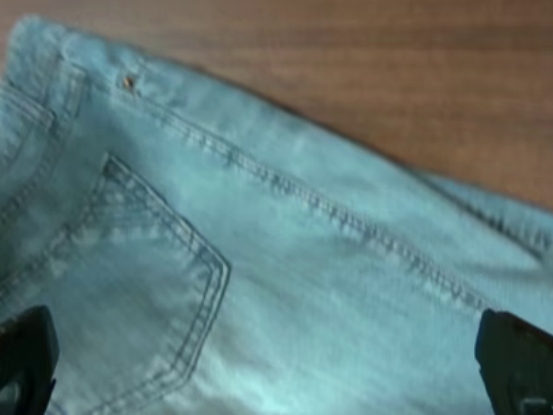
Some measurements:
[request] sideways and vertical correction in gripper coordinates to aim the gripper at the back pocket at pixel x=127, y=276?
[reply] 9.7 centimetres to the left, 11.0 centimetres down.
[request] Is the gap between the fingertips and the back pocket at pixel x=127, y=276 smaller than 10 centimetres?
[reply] Nope.
